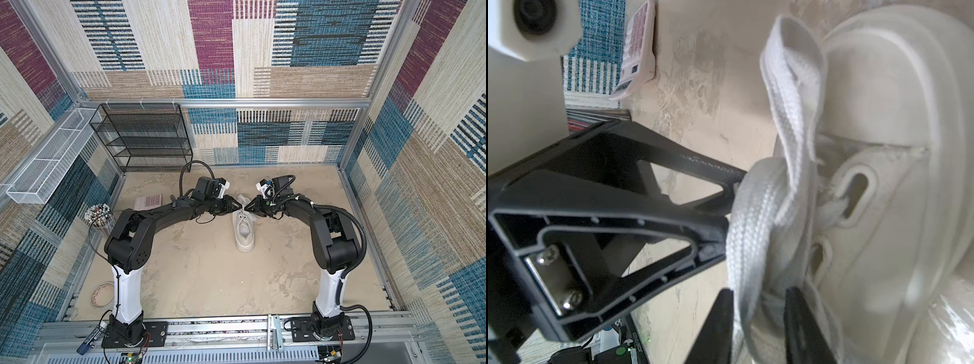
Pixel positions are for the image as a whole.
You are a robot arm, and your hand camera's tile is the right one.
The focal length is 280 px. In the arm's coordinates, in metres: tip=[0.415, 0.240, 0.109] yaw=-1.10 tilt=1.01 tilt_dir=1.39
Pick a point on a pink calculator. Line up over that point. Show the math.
Pink calculator: at (639, 50)
Spot straight below the gripper: (756, 307)
Error right in the picture ≈ -0.359 m
Error up in the picture ≈ 0.210 m
Picture right, in the arm's axes = (cos(yaw), sin(yaw)) = (cos(-1.10), sin(-1.10)) = (0.454, -0.891)
Picture up, in the arm's axes = (-sin(yaw), cos(yaw)) = (0.891, 0.454)
Move = error right · picture right + error up · picture up = -0.359 · (0.454, -0.891) + 0.210 · (0.891, 0.454) = (0.024, 0.415) m
New position = tip + move = (0.415, 0.240) + (0.024, 0.415) = (0.439, 0.655) m
Distance to move = √(0.024² + 0.415²) = 0.416 m
Lined up already (within 0.02 m)? 0.416 ≥ 0.02, so no
